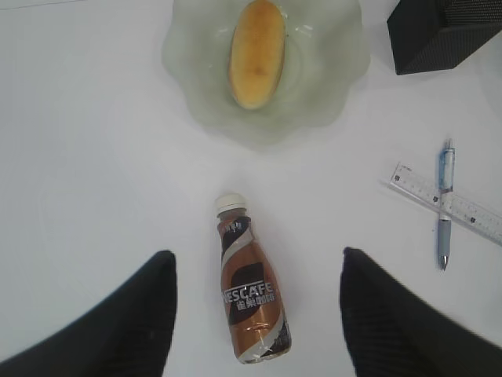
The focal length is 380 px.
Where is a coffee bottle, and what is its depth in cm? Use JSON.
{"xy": [251, 298], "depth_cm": 36.9}
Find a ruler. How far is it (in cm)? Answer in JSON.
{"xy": [447, 204], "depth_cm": 43.7}
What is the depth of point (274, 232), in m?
0.437
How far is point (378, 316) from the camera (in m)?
0.089
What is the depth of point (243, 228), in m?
0.401
